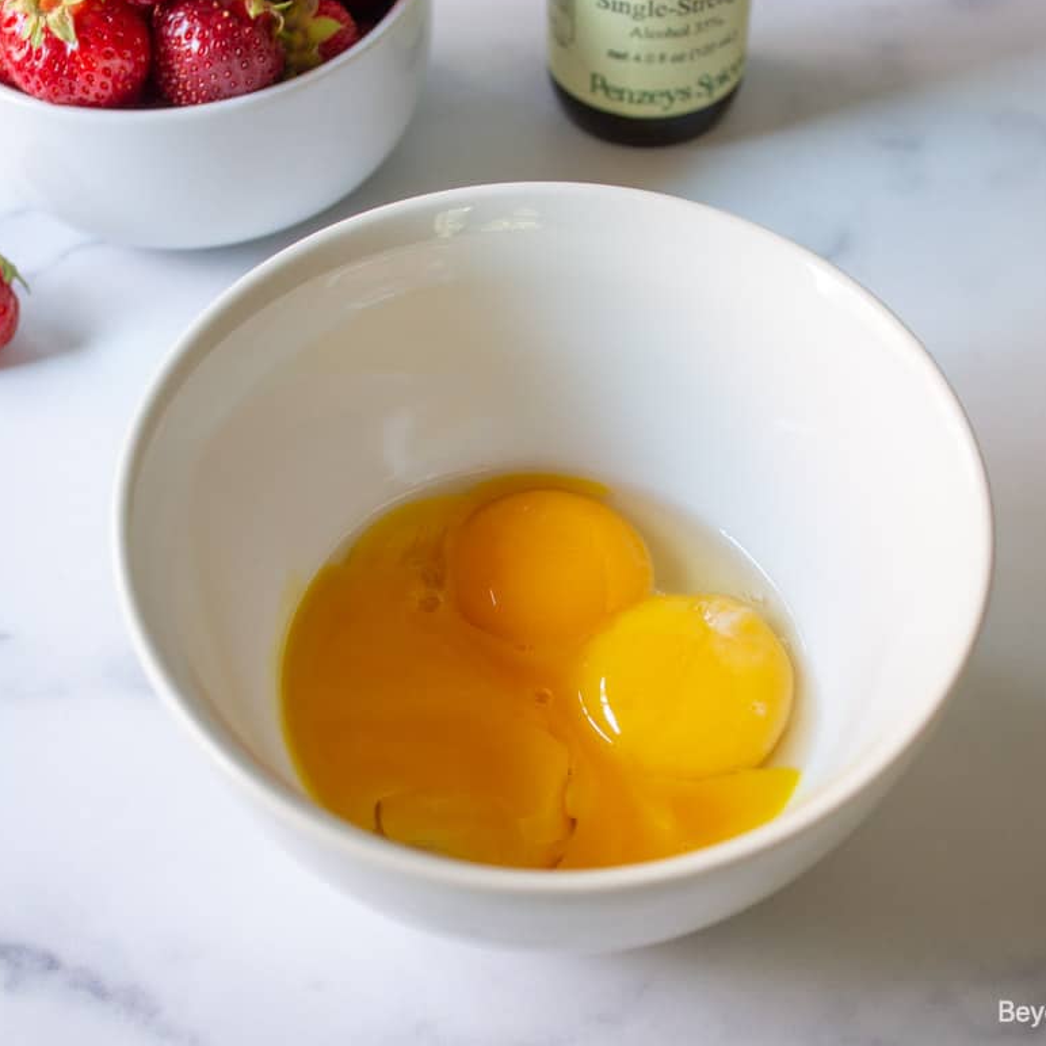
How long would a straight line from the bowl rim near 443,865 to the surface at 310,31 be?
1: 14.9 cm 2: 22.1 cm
2
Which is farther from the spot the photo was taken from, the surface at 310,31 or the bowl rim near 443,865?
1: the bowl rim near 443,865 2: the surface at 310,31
2
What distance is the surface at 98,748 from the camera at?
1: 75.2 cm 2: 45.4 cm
2
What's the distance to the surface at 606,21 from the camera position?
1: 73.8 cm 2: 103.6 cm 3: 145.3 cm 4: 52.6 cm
4
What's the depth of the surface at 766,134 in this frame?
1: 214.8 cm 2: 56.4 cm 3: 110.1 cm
2
